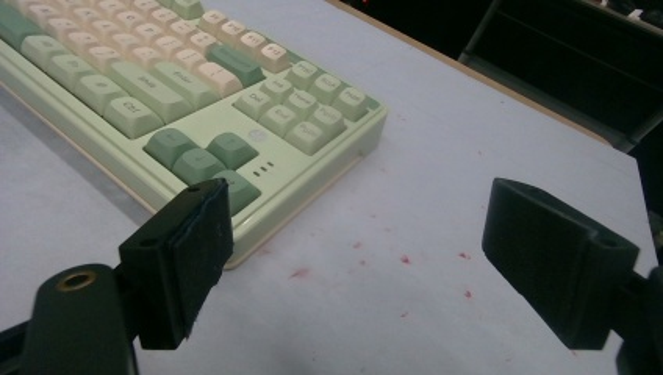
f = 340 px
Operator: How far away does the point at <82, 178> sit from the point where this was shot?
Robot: 16.3 centimetres
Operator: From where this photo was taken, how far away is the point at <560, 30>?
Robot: 133.0 centimetres
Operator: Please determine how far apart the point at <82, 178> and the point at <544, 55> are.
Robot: 168.4 centimetres
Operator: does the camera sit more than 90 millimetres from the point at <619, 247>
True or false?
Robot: false
